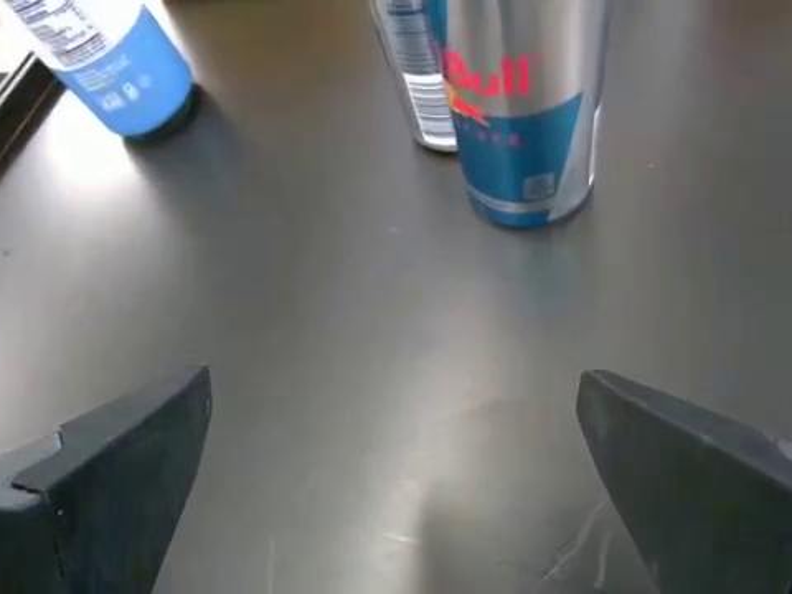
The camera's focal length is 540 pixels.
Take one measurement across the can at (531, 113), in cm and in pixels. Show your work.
Physical size ≈ 4.9 cm
Edge pixels: (452, 113), (599, 113)
Size in pixels = 599 − 452 = 147 px
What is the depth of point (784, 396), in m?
0.169
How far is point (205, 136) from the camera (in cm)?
32.2
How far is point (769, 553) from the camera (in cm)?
6.4
